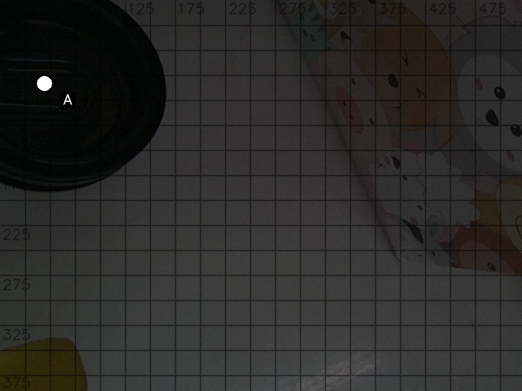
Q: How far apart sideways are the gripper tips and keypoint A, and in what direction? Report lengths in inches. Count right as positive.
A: -5.1
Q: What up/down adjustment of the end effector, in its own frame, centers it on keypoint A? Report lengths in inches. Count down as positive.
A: -0.3
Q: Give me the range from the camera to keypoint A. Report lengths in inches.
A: 9.0
